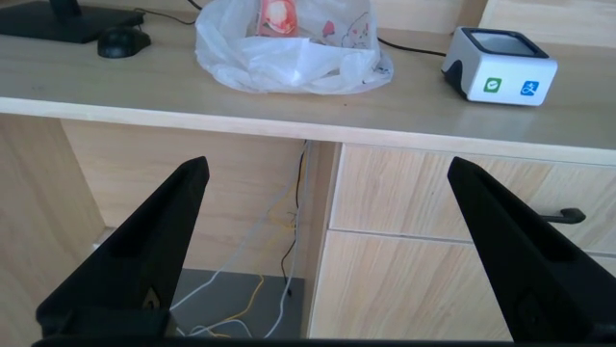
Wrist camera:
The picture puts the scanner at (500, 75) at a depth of 0.36 m.
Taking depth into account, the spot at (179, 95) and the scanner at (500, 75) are 0.37 m apart.
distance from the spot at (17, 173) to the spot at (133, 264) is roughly 0.96 m
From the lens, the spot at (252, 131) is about 0.31 m away.
